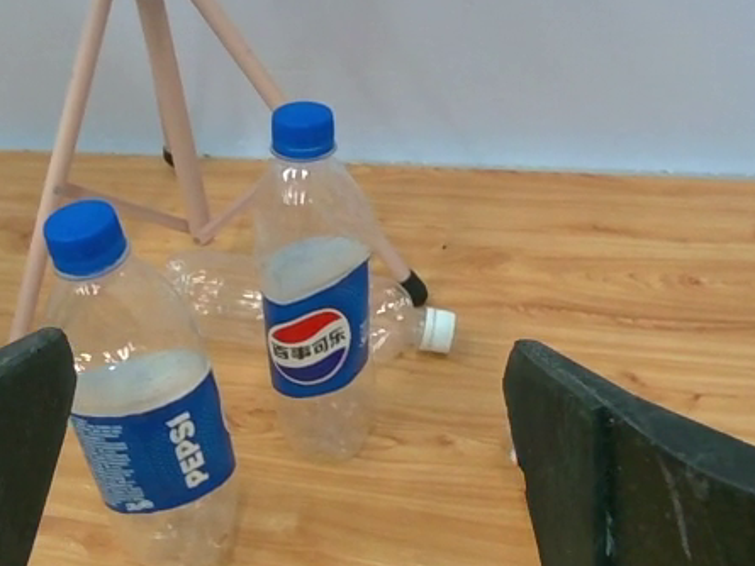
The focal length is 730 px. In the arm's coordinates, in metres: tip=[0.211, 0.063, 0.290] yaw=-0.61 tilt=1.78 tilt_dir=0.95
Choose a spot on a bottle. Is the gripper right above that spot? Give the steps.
Bottle: at (150, 426)
Spot straight below the gripper: below the image
Gap right in the image ≈ -0.086 m
Gap up in the image ≈ 0.109 m
Image right, in the arm's axes = (cos(yaw), sin(yaw)) = (cos(-0.61), sin(-0.61)) = (0.820, -0.573)
Image up, in the arm's axes = (-sin(yaw), cos(yaw)) = (0.573, 0.820)
Move = gap right · image right + gap up · image up = -0.086 · (0.820, -0.573) + 0.109 · (0.573, 0.820) = (-0.008, 0.139) m
Goal = tip + move = (0.211, 0.063) + (-0.008, 0.139) = (0.203, 0.202) m
Distance to move = √((-0.008)² + 0.139²) = 0.139 m
Lined up (within 0.02 m)? 0.139 ≥ 0.02, so no
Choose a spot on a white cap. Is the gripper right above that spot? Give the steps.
White cap: at (440, 319)
Spot straight below the gripper: below the image
Gap right in the image ≈ 0.068 m
Gap up in the image ≈ 0.269 m
Image right, in the arm's axes = (cos(yaw), sin(yaw)) = (cos(-0.61), sin(-0.61)) = (0.820, -0.573)
Image up, in the arm's axes = (-sin(yaw), cos(yaw)) = (0.573, 0.820)
Move = gap right · image right + gap up · image up = 0.068 · (0.820, -0.573) + 0.269 · (0.573, 0.820) = (0.210, 0.182) m
Goal = tip + move = (0.211, 0.063) + (0.210, 0.182) = (0.421, 0.245) m
Distance to move = √(0.210² + 0.182²) = 0.278 m
Lined up (within 0.02 m)? 0.278 ≥ 0.02, so no
